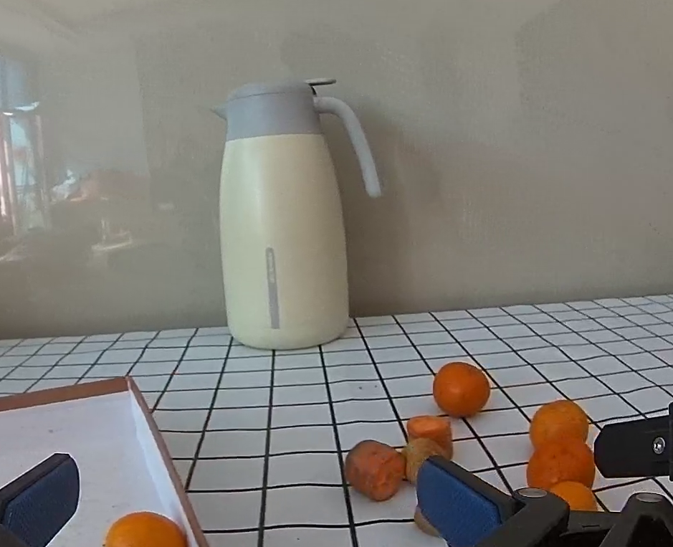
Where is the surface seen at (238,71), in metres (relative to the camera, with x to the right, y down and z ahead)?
(-0.113, -0.252, 0.624)

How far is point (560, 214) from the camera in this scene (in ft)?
2.24

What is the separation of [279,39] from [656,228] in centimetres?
58.8

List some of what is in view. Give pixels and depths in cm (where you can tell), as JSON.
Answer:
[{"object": "shallow brown box", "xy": [82, 457]}, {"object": "cream vacuum jug", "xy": [281, 224], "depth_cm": 51.9}]

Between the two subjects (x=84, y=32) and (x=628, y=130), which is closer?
(x=84, y=32)

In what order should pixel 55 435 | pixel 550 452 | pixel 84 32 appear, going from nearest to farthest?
pixel 550 452
pixel 55 435
pixel 84 32

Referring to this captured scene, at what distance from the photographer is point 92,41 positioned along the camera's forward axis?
600mm

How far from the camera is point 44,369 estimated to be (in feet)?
1.62

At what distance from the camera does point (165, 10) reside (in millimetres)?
603

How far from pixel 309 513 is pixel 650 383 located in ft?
1.06

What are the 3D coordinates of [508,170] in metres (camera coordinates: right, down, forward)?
(0.226, -0.136, 0.670)

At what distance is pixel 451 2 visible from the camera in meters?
0.63

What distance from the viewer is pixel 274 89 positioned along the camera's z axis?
50.7 cm

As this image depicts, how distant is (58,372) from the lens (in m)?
0.49

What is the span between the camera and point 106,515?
25.3 centimetres

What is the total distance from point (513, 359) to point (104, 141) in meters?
0.54

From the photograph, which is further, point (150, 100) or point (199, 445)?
point (150, 100)

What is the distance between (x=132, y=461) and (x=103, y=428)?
4.1 centimetres
